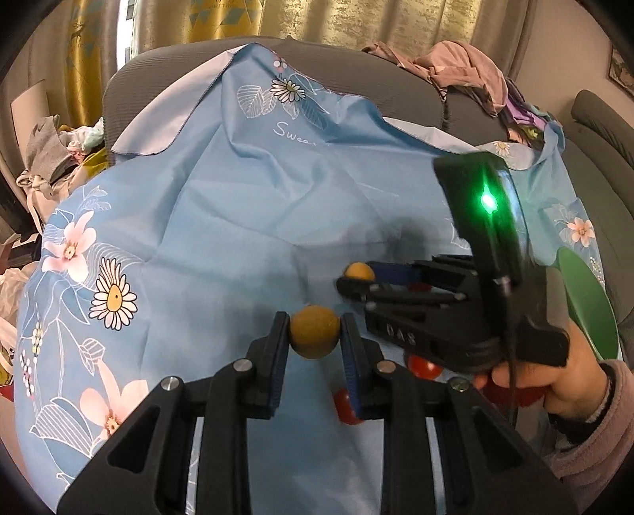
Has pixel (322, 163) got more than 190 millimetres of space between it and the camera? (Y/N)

Y

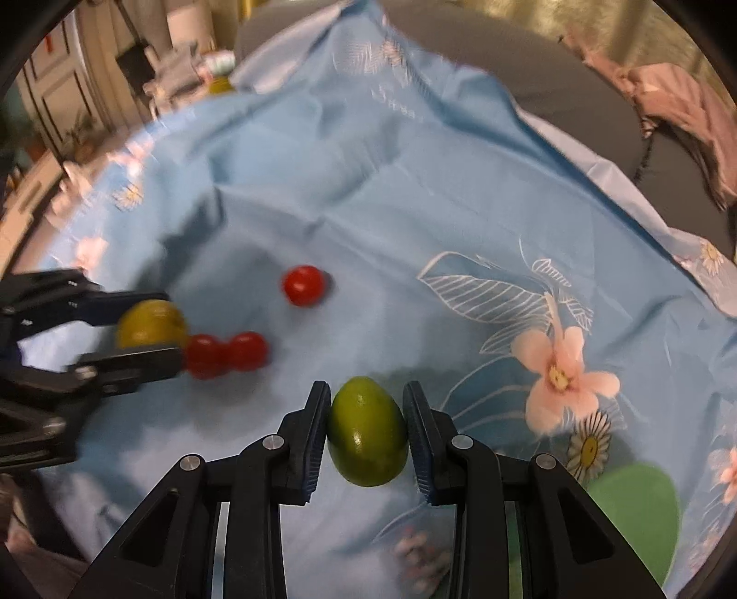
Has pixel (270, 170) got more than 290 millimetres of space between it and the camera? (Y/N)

N

